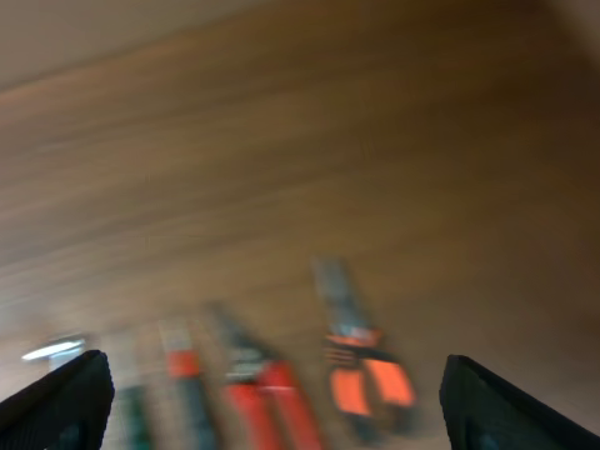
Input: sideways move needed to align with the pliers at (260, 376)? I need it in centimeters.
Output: It comes to 1.4 cm to the left.
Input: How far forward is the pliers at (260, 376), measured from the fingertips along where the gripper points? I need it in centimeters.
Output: Roughly 19.3 cm.
